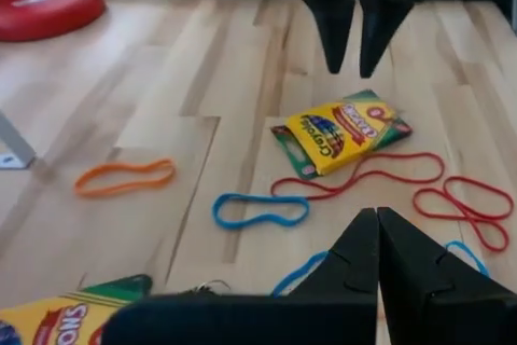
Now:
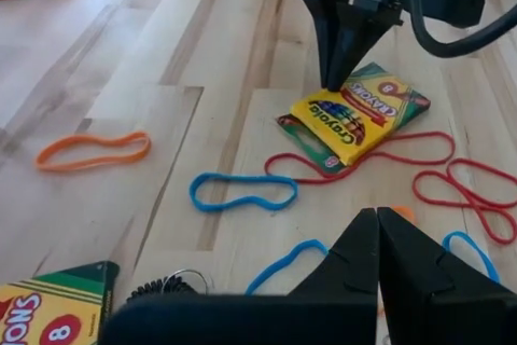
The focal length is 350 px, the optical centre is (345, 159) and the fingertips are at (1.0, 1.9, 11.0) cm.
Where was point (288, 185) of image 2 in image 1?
[300, 203]
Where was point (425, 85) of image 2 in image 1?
[412, 113]
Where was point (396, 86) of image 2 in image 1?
[384, 112]
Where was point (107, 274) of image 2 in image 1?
[143, 285]
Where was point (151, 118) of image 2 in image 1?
[174, 146]
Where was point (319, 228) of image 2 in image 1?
[329, 241]
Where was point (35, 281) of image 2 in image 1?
[80, 293]
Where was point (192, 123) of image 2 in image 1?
[211, 150]
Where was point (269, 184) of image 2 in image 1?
[283, 203]
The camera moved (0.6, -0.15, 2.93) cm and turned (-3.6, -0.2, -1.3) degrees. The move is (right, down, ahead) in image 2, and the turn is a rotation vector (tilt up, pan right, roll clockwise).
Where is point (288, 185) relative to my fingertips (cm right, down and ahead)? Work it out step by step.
In image 1: (300, 203)
Lens distortion: small
With the camera's turn undone = (300, 203) rotated by (3.6, 0.2, 1.3) degrees = (301, 180)
Disparity in x = 301 - 288 = 13 px
Pixels from centre = 301 - 345 = -44 px
Depth = (focal length * move right - pixels from centre * move ahead) / disparity = (350 * 0.6 - (-44) * 2.93) / 13 = (210 - (-128.92)) / 13 = 338.92 / 13 = 26.1 cm
Right of the camera = (x - centre x) * depth / focal length = (288 - 345) * 26.1 / 350 = -4.3 cm
Down from the camera = (y - centre y) * depth / focal length = (185 - 159) * 26.1 / 350 = 1.9 cm
Offset = (right, down, depth) - fingertips = (-4.3, 1.9, 26.1) - (1.0, 1.9, 11.0) = (-5.3, 0.0, 15.1) cm
Between the fingers? no
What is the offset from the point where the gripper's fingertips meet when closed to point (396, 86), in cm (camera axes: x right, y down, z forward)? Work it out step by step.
In image 1: (384, 112)
Lens distortion: small
With the camera's turn undone = (384, 112) rotated by (3.6, 0.2, 1.3) degrees = (387, 90)
Disparity in x = 387 - 396 = -9 px, too small to triangulate
Depth by eye ≈ 31.1 cm
Right of the camera = (x - centre x) * depth / focal length = (396 - 345) * 31.1 / 350 = 4.5 cm
Down from the camera = (y - centre y) * depth / focal length = (86 - 159) * 31.1 / 350 = -6.5 cm
Offset = (right, down, depth) - fingertips = (4.5, -6.5, 31.1) - (1.0, 1.9, 11.0) = (3.5, -8.4, 20.1) cm
Between the fingers? no
